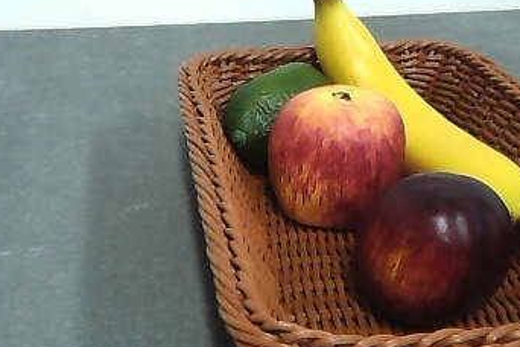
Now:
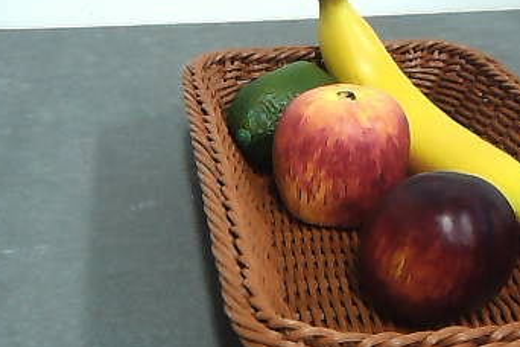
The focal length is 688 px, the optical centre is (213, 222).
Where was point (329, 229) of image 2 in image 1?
[324, 230]
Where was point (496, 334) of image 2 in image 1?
[491, 335]
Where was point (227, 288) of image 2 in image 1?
[221, 290]
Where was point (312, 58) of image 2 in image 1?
[307, 59]
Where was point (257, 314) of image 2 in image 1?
[251, 316]
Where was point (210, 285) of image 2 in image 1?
[205, 287]
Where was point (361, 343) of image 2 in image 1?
[355, 345]
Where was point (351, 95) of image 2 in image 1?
[346, 95]
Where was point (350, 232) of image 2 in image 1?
[346, 233]
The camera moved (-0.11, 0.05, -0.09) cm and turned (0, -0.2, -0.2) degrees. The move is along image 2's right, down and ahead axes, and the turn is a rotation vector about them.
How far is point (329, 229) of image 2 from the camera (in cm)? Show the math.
Same point in image 1: (324, 230)
Lens distortion: small
Without the rotation = (324, 230) rotated by (0, 0.2, 0.2) degrees = (326, 230)
Disparity in x = 326 - 329 = -3 px, too small to triangulate
Depth by eye ≈ 36.5 cm
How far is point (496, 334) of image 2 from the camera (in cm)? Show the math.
Same point in image 1: (491, 335)
Lens distortion: small
Without the rotation = (491, 335) rotated by (0, 0.2, 0.2) degrees = (493, 336)
Disparity in x = 493 - 496 = -3 px, too small to triangulate
Depth by eye ≈ 21.8 cm
